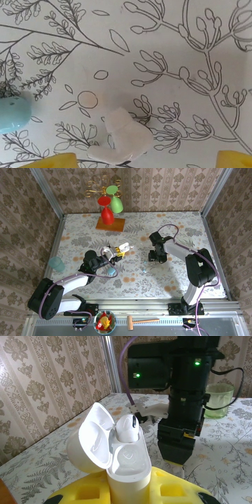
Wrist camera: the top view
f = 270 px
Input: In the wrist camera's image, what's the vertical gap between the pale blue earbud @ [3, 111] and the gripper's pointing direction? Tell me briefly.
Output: 0.5 cm up relative to the gripper axis.
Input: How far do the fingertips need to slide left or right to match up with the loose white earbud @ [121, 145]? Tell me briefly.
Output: Approximately 1.1 cm to the left.
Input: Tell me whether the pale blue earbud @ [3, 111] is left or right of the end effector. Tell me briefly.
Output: The pale blue earbud @ [3, 111]? left.
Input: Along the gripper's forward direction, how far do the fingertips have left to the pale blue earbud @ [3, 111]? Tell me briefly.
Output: 2.3 cm ahead.
